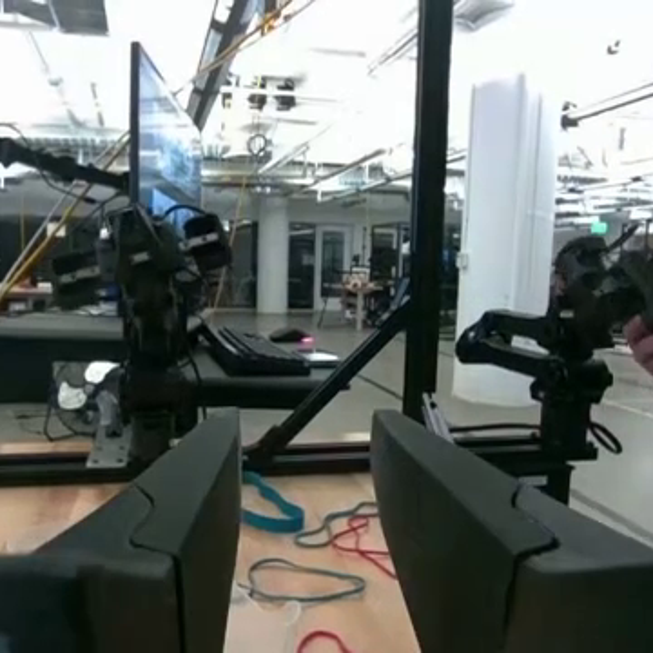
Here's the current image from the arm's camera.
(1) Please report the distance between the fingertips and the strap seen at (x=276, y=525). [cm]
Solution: 39.5
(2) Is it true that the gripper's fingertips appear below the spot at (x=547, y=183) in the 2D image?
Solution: yes
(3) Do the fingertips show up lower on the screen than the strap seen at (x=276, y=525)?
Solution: no
